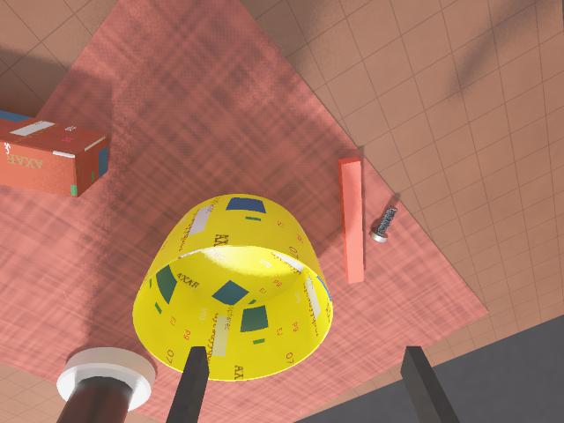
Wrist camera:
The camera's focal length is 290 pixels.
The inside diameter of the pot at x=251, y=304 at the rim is 0.124 m.
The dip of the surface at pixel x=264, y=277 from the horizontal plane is 0°.
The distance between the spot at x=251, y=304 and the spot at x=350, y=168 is 0.157 m.
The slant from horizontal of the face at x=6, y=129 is 90°.
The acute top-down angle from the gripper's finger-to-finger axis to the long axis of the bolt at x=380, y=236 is 72°.
